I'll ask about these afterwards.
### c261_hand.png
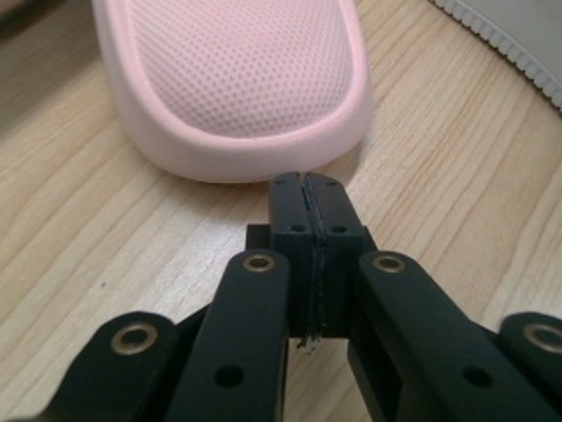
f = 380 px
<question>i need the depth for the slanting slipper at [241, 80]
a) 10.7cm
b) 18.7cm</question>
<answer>a)</answer>
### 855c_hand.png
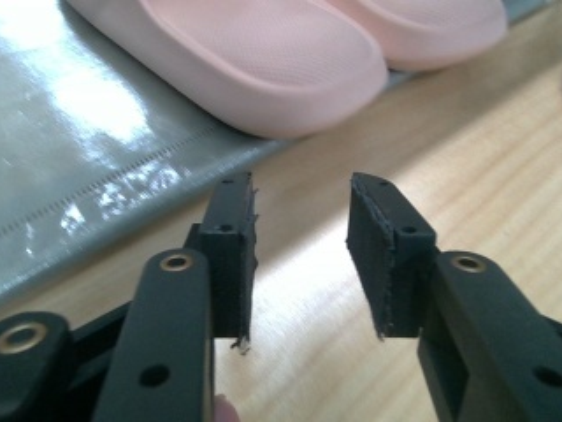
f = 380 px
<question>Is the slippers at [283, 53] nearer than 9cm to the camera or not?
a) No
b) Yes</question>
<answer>a)</answer>
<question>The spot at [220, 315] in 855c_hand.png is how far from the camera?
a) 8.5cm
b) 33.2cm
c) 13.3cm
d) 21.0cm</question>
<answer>a)</answer>
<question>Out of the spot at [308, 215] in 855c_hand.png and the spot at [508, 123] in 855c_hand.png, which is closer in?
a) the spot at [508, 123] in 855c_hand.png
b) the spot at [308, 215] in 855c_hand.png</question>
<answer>b)</answer>
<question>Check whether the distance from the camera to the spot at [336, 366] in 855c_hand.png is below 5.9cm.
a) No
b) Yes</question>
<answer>a)</answer>
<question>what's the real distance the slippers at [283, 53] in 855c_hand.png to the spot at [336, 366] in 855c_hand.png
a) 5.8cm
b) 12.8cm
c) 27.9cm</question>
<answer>b)</answer>
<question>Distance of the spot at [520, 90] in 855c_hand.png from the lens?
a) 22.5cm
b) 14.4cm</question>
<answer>a)</answer>
